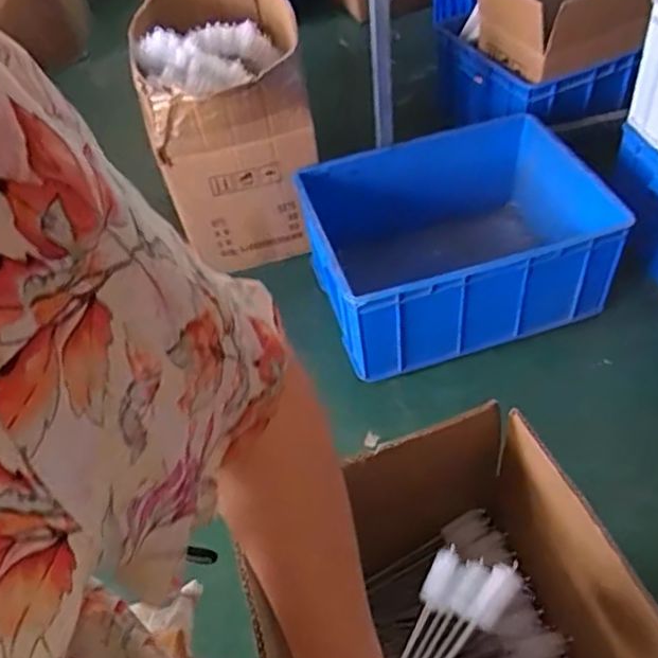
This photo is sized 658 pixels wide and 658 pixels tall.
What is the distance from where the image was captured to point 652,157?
3.997ft

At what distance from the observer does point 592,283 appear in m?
1.187

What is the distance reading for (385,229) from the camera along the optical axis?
1.513 meters

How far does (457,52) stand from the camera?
159.3 cm

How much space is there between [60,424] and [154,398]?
0.141 ft

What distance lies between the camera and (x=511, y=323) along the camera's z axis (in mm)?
1225

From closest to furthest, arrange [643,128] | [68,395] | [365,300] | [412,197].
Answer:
1. [68,395]
2. [365,300]
3. [643,128]
4. [412,197]

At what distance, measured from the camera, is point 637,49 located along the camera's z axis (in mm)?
1378

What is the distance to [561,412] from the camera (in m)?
1.256

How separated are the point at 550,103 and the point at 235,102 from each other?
0.750 metres

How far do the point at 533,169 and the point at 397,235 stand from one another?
0.331 meters

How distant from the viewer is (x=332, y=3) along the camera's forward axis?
7.424ft

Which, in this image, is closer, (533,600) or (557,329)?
(533,600)

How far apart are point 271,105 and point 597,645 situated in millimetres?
1033

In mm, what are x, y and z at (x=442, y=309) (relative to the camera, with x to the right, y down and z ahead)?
(201, -33, 1138)

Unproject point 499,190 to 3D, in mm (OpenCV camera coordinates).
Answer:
(396, -321, 1497)

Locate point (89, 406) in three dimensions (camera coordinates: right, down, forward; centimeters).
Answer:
(-7.1, 2.3, 19.5)

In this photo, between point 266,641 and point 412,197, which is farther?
point 412,197

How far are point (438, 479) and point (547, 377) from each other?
22.71 inches

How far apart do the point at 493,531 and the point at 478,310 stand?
510mm

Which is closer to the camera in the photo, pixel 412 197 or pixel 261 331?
pixel 261 331

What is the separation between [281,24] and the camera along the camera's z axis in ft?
4.561

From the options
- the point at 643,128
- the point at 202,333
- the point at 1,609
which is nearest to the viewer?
the point at 1,609
